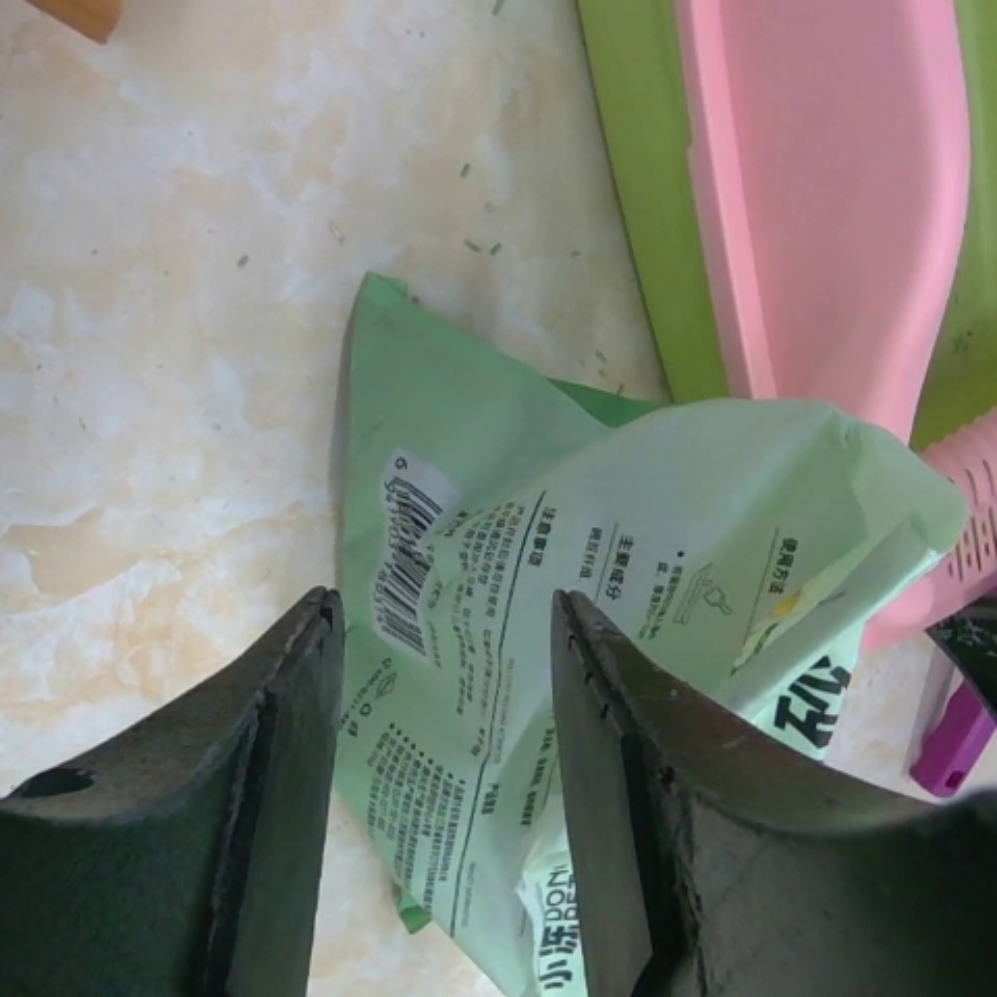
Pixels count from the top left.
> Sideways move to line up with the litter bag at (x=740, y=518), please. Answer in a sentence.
The left/right displacement of the litter bag at (x=740, y=518) relative to the tool tip is 0.079 meters to the right.
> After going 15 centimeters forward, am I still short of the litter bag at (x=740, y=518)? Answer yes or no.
no
